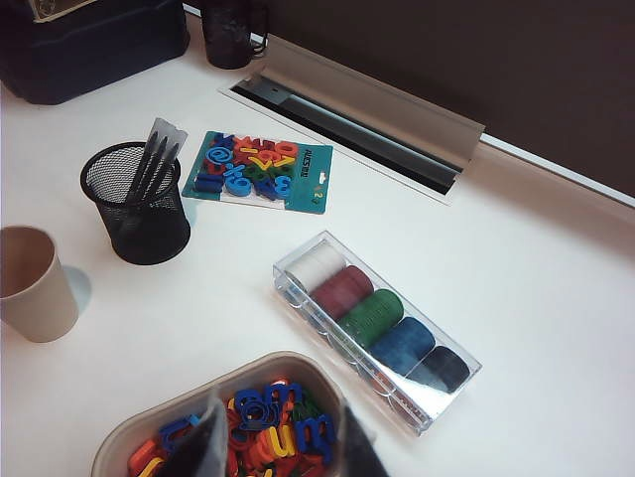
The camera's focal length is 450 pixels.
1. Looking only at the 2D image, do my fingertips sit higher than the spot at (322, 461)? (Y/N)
Y
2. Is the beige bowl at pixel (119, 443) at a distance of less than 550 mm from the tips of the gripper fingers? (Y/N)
Y
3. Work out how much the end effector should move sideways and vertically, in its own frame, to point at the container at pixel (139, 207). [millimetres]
168 to the left / 114 down
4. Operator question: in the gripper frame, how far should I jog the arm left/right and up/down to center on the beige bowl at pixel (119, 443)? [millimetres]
146 to the left / 226 down
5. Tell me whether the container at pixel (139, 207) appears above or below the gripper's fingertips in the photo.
above
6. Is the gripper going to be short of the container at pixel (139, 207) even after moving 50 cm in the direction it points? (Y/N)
N
